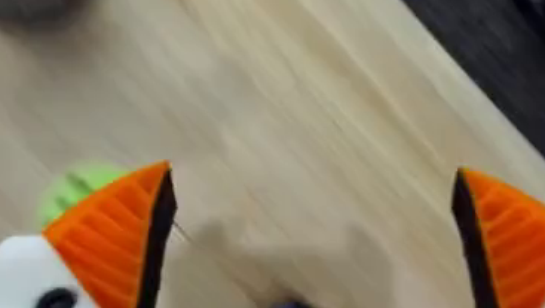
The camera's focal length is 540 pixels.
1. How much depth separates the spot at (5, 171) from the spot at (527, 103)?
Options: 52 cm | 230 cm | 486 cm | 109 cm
109 cm
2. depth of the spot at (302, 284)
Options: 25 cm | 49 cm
49 cm
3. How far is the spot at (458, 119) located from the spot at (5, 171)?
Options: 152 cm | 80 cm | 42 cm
42 cm
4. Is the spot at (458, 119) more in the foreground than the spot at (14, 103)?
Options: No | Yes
No
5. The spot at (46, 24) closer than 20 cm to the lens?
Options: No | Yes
No
